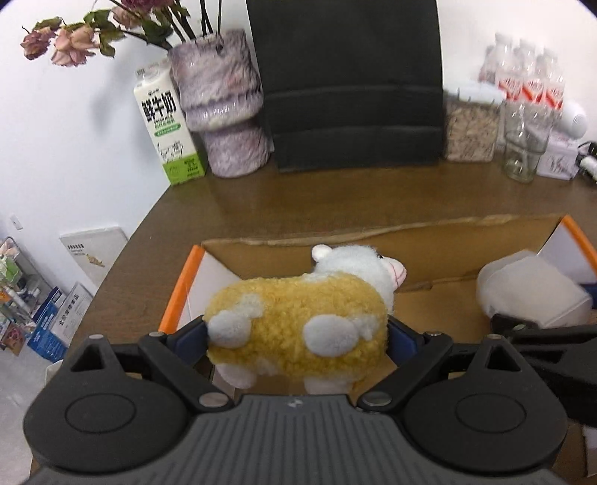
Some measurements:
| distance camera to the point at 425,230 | 187 millimetres |
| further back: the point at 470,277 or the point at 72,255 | The point at 72,255 |
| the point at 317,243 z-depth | 205 millimetres |
